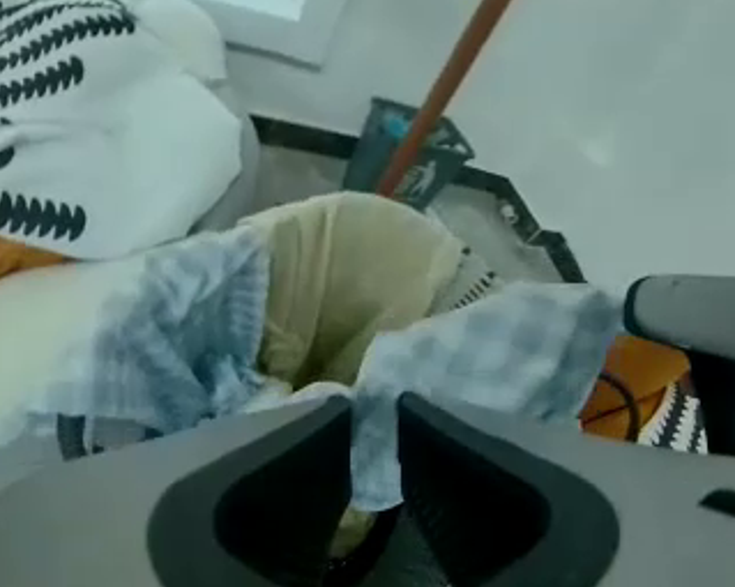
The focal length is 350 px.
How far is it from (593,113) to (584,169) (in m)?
0.195

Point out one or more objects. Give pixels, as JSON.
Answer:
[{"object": "garment", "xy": [485, 351]}]

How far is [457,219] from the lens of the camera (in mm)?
1107

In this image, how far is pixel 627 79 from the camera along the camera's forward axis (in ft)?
2.687

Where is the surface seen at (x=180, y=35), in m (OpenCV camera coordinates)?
(-0.313, -0.410, 0.429)

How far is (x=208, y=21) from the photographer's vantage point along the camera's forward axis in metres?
0.471

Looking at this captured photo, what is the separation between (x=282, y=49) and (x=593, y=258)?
3.795 ft

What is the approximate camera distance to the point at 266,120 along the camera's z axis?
2.774 ft

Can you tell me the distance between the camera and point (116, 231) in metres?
0.327

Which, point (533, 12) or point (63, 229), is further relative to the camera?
point (533, 12)

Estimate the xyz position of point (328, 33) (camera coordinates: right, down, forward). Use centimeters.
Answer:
(-9.6, -61.0, 67.3)

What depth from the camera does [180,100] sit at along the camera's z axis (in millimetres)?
391

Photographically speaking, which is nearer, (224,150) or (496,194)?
(224,150)

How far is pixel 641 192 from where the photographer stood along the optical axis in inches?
34.90

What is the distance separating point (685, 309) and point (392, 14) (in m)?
0.883

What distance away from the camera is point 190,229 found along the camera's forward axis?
390 mm

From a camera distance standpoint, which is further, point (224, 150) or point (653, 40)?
point (653, 40)

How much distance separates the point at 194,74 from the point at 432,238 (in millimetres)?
450
